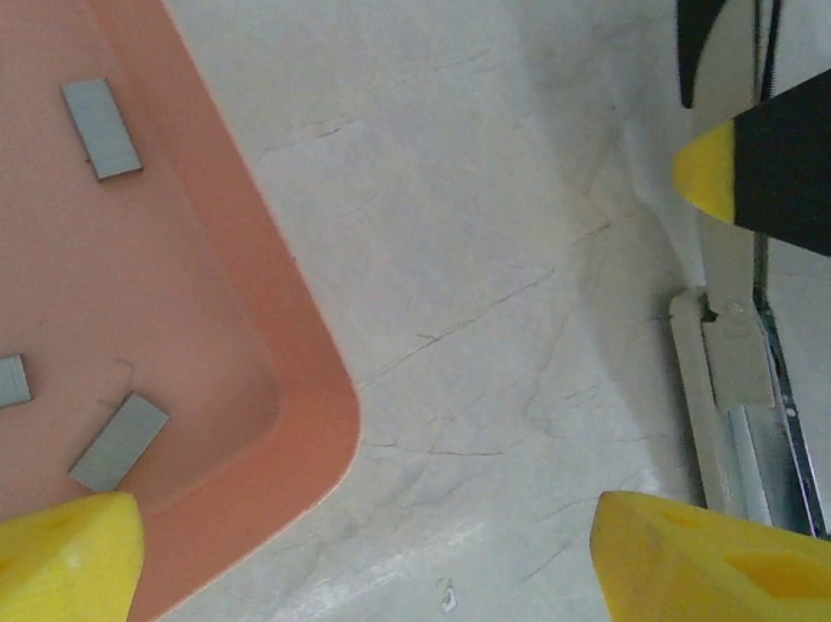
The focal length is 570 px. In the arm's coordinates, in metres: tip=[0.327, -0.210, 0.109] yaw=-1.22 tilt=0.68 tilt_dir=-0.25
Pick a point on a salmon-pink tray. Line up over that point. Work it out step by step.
Salmon-pink tray: pixel (301, 438)
Going straight down, the gripper lands at: (252, 454)
Gap right in the picture ≈ 0.012 m
Gap up in the picture ≈ 0.004 m
Picture right, in the arm's axes = (cos(yaw), sin(yaw)) = (cos(-1.22), sin(-1.22)) = (0.344, -0.939)
Picture up, in the arm's axes = (-sin(yaw), cos(yaw)) = (0.939, 0.344)
Move = gap right × picture right + gap up × picture up = 0.012 × (0.344, -0.939) + 0.004 × (0.939, 0.344) = (0.008, -0.010) m
New position = tip + move = (0.327, -0.210) + (0.008, -0.010) = (0.335, -0.220) m
Length of the move = √(0.008² + (-0.010)²) = 0.013 m
Lined up before the move (within 0.02 m)? 0.013 < 0.02, so yes
